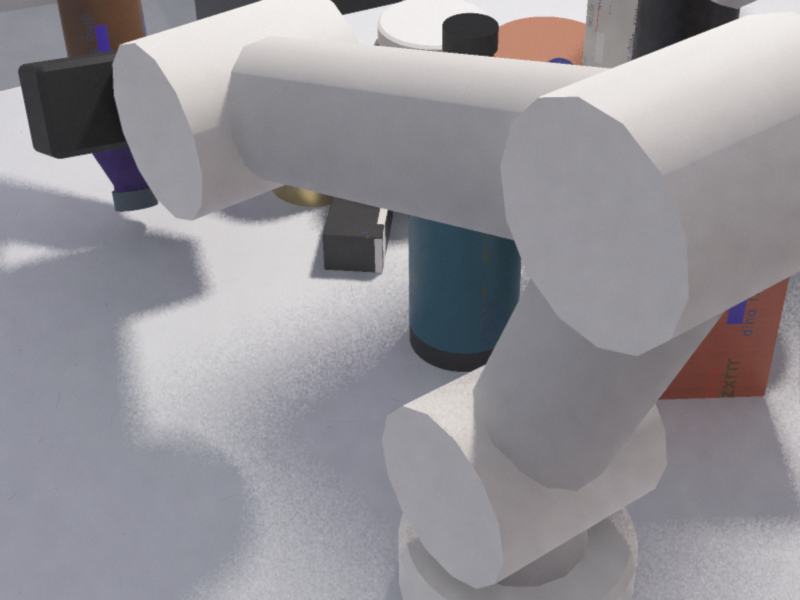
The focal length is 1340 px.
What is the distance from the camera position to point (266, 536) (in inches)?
27.98

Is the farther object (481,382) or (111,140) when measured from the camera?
(111,140)

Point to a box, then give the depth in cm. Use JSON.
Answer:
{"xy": [356, 236], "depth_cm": 87.6}

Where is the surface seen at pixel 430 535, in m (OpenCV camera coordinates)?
(0.014, 0.111, 0.632)

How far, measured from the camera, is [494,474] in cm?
57.1

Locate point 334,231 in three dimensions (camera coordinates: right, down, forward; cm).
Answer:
(-4.3, -4.5, 88.1)

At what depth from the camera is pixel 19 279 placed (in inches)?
35.08

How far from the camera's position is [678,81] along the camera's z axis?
0.42 metres

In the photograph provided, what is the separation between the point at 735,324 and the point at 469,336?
0.15 m

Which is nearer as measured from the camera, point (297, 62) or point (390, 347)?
point (297, 62)

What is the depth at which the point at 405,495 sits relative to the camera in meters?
0.64

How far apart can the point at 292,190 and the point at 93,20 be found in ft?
0.59

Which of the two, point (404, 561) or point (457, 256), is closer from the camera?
point (404, 561)

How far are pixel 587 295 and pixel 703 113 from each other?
75mm

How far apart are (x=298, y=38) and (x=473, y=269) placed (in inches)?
7.78

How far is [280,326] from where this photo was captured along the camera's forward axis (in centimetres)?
84.9

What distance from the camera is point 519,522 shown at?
1.894 feet

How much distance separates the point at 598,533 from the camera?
0.66 meters
